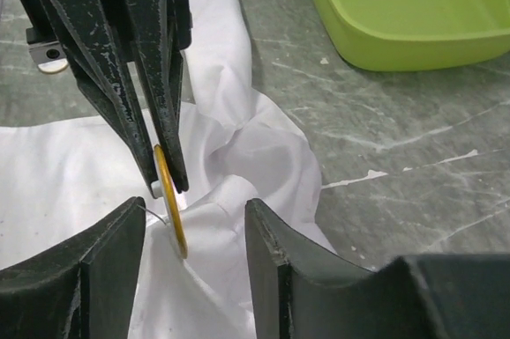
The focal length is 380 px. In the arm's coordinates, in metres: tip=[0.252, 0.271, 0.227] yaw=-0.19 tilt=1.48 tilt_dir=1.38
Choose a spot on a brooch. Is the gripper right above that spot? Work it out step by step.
Brooch: at (169, 201)
Going straight down, the gripper lands at: (206, 325)
Offset right in the image ~ -0.008 m
Offset up in the image ~ -0.004 m
Image right, in the arm's axes = (cos(yaw), sin(yaw)) = (cos(-0.19), sin(-0.19)) = (0.982, -0.189)
Image up, in the arm's axes = (-sin(yaw), cos(yaw)) = (0.189, 0.982)
Move = offset right * image right + offset up * image up = -0.008 * (0.982, -0.189) + (-0.004) * (0.189, 0.982) = (-0.009, -0.002) m
Target = tip + move = (0.252, 0.271) + (-0.009, -0.002) = (0.243, 0.269) m
Length of the move = sqrt((-0.009)**2 + (-0.002)**2) = 0.009 m
Lined up (within 0.02 m)? 0.009 < 0.02, so yes
